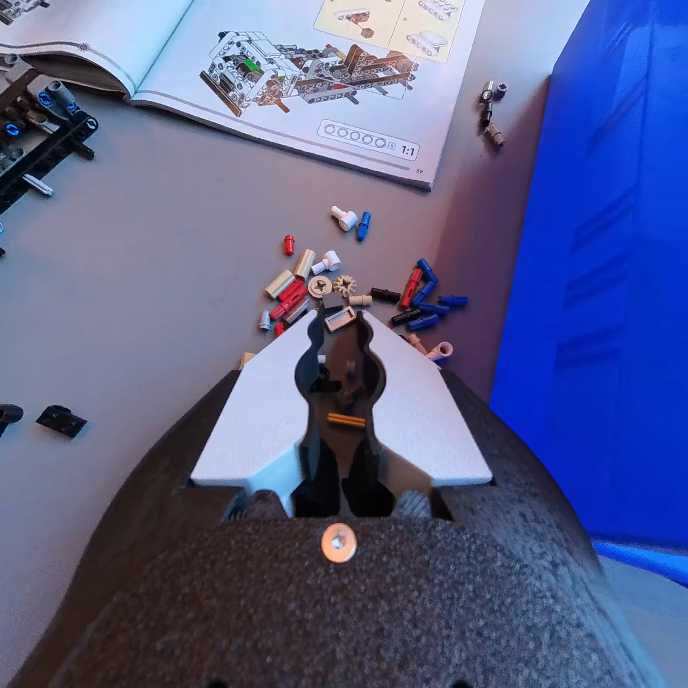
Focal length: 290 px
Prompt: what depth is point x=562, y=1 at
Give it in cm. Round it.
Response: 22 centimetres.

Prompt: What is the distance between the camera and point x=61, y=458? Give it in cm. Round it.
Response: 13 centimetres.

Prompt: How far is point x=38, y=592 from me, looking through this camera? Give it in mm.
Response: 122 millimetres.

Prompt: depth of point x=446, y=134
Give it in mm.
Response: 182 millimetres.

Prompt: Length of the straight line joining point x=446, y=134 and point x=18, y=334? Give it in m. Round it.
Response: 0.27 metres.

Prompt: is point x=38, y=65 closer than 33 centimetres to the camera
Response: Yes.

